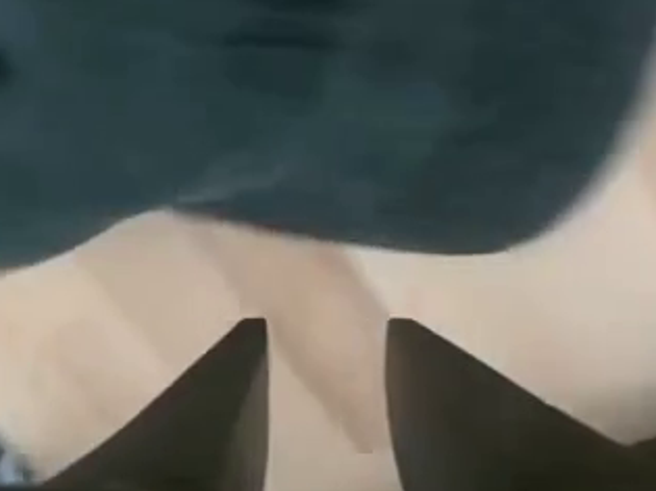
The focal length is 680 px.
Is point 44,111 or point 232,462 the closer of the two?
point 232,462

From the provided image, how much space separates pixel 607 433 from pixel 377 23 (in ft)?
0.630

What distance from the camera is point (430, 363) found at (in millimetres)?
88

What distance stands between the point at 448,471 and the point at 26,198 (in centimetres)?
14.1

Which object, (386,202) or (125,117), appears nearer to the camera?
(125,117)

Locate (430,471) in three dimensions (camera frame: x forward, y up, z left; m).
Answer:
(0.087, -0.028, -0.013)

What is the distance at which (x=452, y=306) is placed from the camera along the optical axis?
251mm

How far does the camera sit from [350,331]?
26.1 cm

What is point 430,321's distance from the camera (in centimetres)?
25.5

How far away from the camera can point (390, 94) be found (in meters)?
0.171

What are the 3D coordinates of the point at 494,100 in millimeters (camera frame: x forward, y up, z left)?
(174, 37, -42)

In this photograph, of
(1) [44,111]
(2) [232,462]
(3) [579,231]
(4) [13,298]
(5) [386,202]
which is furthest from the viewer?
(4) [13,298]

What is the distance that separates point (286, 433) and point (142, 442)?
0.233 m

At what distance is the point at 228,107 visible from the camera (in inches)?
6.44

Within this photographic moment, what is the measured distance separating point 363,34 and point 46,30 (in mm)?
73

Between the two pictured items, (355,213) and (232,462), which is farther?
(355,213)

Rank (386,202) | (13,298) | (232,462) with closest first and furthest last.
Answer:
1. (232,462)
2. (386,202)
3. (13,298)

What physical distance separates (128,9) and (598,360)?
0.670 feet

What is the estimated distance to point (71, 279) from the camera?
0.263 metres

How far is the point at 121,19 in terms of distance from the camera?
0.145 m

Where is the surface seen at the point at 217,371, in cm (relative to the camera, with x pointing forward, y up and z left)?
(8.1, -1.5, 1.4)

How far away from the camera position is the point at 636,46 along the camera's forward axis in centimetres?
17.7
